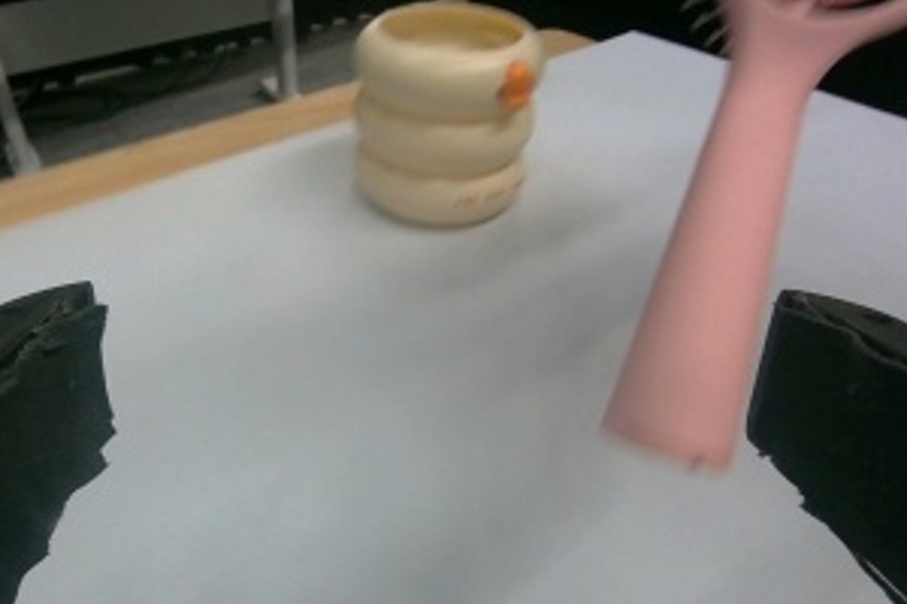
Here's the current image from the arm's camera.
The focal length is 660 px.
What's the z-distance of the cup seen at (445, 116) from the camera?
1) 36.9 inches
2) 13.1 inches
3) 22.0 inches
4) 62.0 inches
2) 13.1 inches

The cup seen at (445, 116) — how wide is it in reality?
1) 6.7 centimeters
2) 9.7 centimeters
2) 9.7 centimeters

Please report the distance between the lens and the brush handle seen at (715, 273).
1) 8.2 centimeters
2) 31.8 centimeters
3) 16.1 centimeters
3) 16.1 centimeters

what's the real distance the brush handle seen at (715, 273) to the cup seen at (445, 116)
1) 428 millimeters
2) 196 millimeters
2) 196 millimeters

